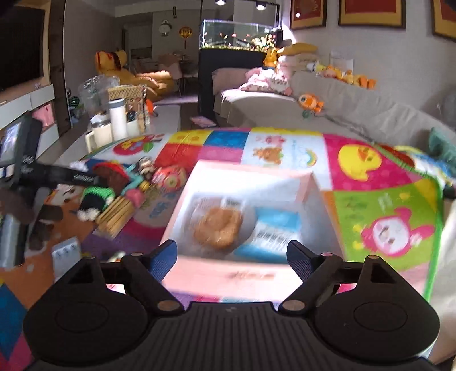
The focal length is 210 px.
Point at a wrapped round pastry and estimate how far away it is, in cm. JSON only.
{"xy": [218, 225], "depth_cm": 27.1}
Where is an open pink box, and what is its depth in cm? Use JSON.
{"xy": [242, 274], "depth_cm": 18.6}
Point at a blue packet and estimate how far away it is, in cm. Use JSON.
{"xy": [274, 231], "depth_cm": 24.6}
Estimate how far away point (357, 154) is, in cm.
44.2
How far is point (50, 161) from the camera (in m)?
1.501
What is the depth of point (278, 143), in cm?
48.8
